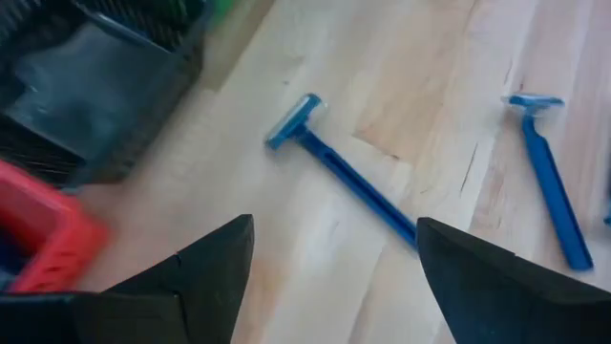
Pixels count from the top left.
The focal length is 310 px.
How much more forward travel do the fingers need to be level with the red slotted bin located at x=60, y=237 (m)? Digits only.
0.016
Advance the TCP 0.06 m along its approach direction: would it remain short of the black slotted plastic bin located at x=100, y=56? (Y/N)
Y
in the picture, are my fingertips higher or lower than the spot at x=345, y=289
higher
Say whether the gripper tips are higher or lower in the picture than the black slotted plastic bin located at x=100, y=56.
lower
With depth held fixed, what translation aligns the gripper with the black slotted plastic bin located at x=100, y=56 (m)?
left: 0.140 and up: 0.060
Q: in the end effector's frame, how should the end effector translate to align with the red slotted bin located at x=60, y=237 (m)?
left: 0.115 and down: 0.014
